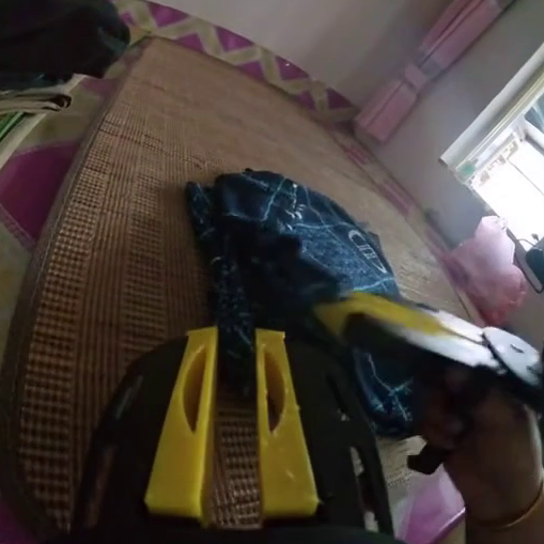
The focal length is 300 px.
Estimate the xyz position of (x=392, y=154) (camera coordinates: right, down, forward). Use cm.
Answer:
(90.1, -89.6, 212.9)

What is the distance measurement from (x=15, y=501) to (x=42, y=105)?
51.0 cm

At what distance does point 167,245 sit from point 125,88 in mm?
535

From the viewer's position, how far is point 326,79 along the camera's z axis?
2.130 meters

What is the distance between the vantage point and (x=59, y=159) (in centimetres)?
34.7

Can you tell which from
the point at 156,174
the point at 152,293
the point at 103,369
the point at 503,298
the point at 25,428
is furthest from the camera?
the point at 503,298

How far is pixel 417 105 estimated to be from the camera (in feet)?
6.444

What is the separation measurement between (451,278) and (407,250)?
1.123ft

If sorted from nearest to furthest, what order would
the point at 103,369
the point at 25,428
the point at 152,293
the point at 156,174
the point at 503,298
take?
the point at 25,428 < the point at 103,369 < the point at 152,293 < the point at 156,174 < the point at 503,298

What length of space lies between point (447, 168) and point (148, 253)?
6.913ft

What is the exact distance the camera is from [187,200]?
41.9cm

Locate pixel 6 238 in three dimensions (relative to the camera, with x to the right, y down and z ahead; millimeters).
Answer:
(-264, -47, 234)

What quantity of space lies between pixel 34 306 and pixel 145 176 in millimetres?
262

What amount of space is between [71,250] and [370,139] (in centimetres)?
245.5

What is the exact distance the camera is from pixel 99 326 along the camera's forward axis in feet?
0.731

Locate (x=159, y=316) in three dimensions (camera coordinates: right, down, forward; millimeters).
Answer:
(-104, 40, 266)

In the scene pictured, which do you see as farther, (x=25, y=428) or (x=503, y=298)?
(x=503, y=298)

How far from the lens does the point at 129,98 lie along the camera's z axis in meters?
0.565

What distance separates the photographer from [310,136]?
1274 millimetres

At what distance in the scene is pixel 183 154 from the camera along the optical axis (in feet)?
1.686

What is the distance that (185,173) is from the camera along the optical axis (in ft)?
1.536

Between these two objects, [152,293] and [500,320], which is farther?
[500,320]

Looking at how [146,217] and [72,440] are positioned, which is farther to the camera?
[146,217]
